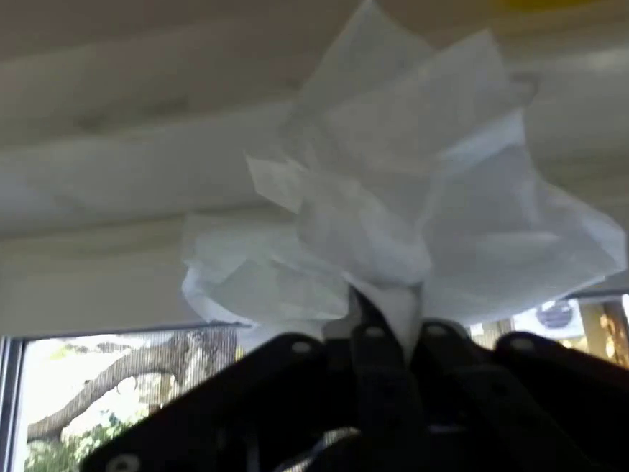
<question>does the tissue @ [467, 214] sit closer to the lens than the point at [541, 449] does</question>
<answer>Nope.</answer>
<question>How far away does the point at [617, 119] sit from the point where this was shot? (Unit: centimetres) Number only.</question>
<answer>21.8</answer>
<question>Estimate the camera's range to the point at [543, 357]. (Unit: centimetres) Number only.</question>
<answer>11.8</answer>
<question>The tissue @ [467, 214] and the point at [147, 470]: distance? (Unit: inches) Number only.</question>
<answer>4.2</answer>
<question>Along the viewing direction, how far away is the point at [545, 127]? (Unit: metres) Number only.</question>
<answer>0.221</answer>
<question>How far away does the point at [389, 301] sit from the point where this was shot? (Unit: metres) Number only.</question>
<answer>0.147</answer>
